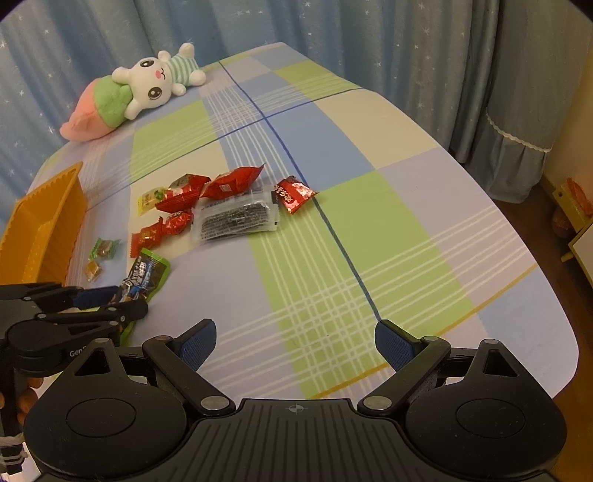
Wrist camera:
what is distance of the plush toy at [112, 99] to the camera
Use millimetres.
That's 398 millimeters.

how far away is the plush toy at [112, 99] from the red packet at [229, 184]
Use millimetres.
About 409 millimeters, straight-line.

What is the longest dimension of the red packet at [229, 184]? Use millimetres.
I make the red packet at [229, 184] about 67 millimeters.

